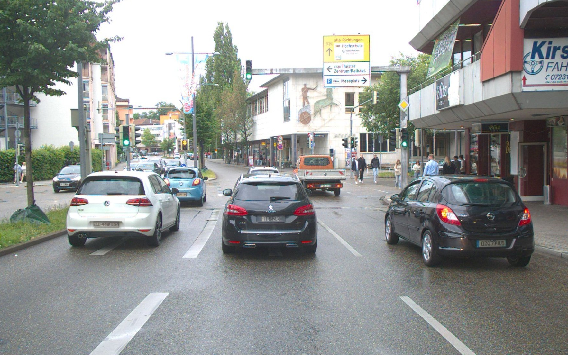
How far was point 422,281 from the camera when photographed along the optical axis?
7715 mm

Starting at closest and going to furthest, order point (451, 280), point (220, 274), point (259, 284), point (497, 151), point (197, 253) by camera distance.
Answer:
point (451, 280)
point (220, 274)
point (259, 284)
point (197, 253)
point (497, 151)

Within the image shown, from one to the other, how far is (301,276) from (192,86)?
3882 centimetres

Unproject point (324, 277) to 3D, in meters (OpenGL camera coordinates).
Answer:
(0.59, -1.40, -7.58)

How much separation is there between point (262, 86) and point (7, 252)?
2193 inches

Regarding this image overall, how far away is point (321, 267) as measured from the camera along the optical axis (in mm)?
8354

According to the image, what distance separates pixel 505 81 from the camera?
13.6 m

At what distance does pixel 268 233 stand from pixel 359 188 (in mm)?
21942

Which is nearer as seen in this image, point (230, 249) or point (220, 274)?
point (220, 274)

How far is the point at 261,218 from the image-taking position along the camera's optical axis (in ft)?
29.0

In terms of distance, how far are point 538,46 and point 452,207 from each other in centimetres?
712

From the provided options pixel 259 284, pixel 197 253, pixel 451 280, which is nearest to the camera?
pixel 451 280

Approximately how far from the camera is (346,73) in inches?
898

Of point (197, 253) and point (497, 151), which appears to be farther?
point (497, 151)

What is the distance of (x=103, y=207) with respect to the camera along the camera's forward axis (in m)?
9.85

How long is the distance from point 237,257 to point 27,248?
412cm

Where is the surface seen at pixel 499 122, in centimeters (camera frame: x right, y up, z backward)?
(763, 186, -1830)

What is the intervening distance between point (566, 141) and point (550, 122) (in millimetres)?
866

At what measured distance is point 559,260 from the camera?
9129mm

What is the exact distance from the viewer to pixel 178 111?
41471mm

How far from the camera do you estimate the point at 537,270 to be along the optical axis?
8.18 metres

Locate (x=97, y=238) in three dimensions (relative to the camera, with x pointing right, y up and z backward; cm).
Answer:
(-367, -114, -1028)

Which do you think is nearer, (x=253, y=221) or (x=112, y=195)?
(x=253, y=221)
